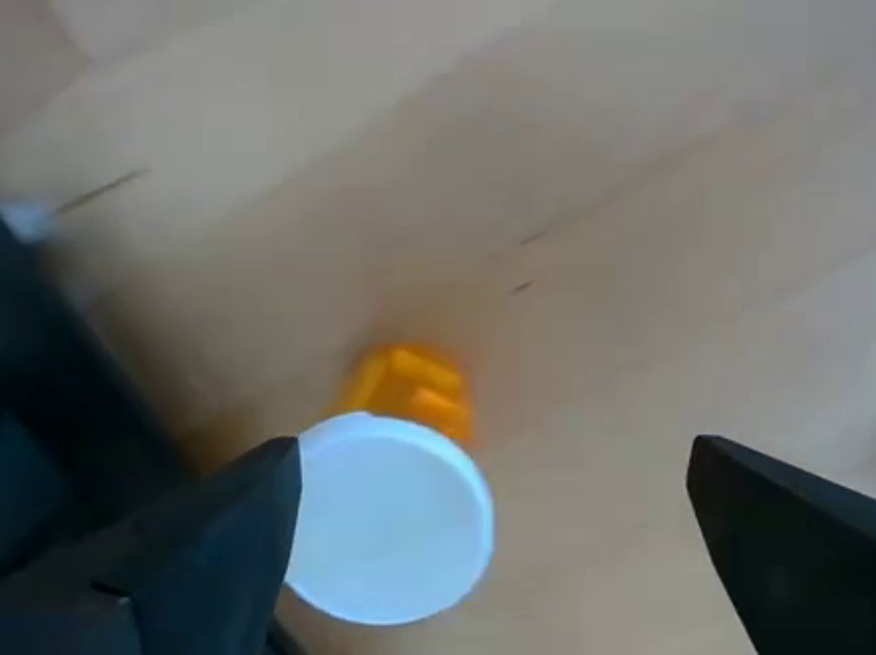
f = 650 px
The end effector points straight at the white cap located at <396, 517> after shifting 1.7 cm to the left and 1.7 cm down.
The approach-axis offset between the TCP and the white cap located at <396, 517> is 1.1 cm.
